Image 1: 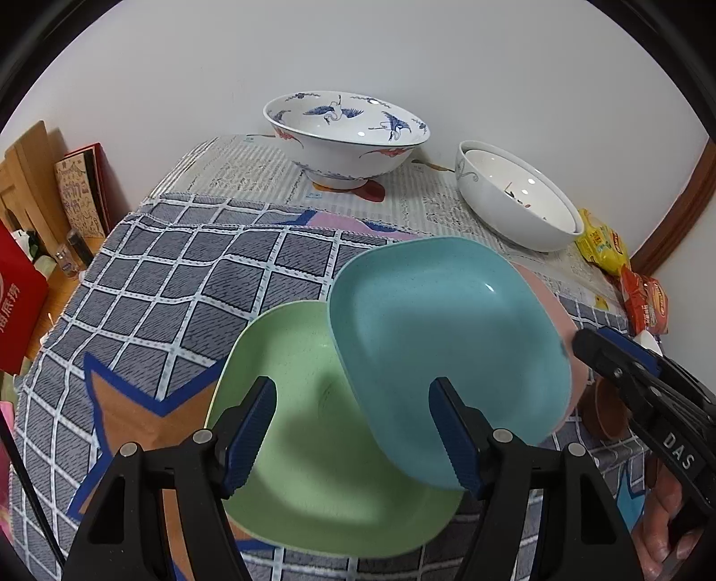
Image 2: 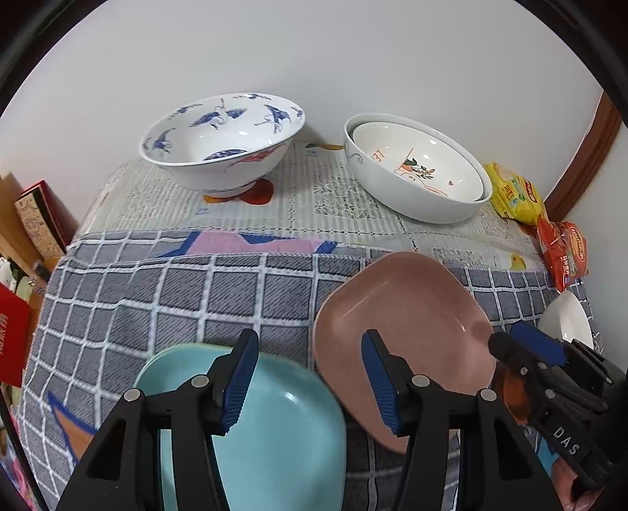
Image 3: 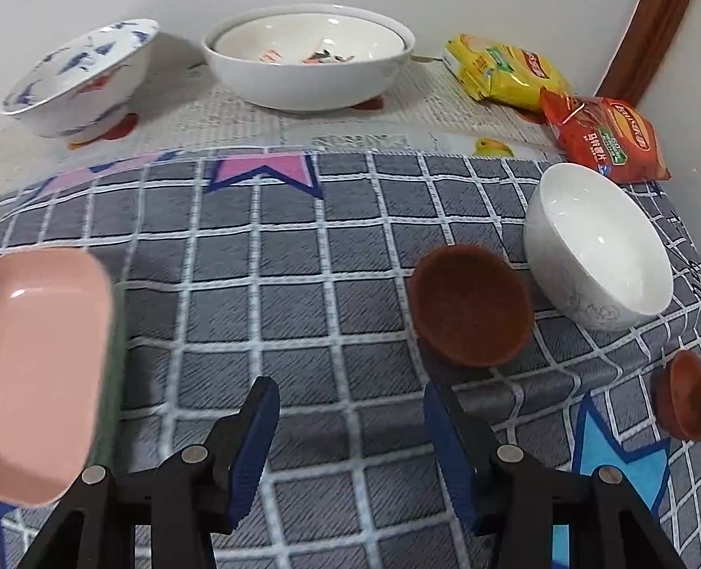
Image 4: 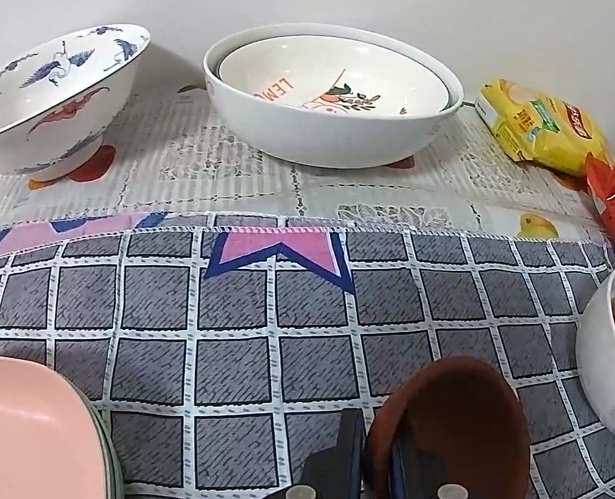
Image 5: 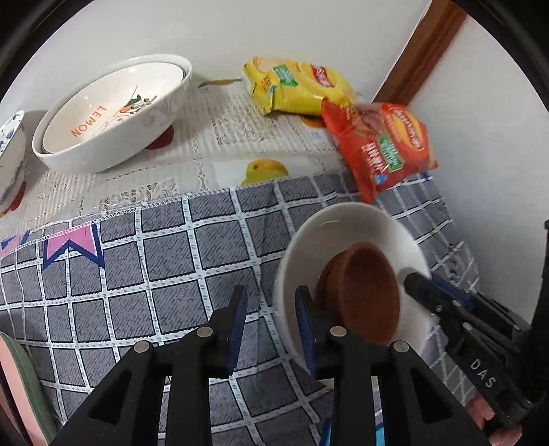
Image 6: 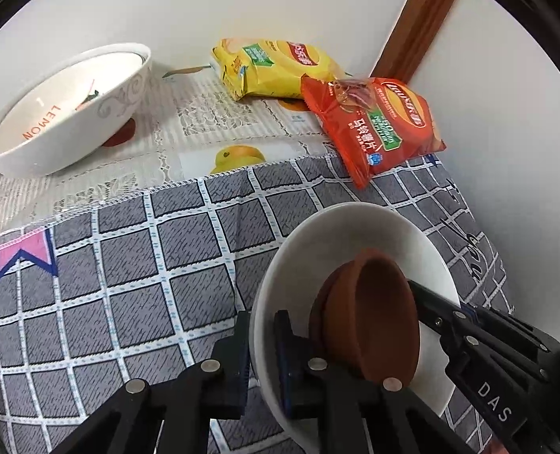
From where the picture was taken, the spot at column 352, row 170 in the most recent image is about 19.6 centimetres away.
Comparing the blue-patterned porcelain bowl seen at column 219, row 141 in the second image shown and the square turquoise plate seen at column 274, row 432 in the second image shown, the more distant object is the blue-patterned porcelain bowl.
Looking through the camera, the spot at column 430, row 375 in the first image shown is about 14.4 centimetres away.
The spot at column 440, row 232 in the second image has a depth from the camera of 25.1 centimetres.
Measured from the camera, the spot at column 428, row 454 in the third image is 15.6 centimetres away.
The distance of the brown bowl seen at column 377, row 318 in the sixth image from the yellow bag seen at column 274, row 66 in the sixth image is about 25.4 centimetres.
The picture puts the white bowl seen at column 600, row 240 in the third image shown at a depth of 21.8 centimetres.
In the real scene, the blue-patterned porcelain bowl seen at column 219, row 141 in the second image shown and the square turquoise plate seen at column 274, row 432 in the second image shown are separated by 32.6 centimetres, point to point.
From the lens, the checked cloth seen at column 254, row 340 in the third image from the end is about 18.3 centimetres away.
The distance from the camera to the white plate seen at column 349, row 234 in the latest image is 13.0 centimetres.
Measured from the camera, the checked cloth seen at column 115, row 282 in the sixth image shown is 12.5 centimetres away.
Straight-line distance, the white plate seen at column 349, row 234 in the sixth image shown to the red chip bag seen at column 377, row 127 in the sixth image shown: 12.9 centimetres.
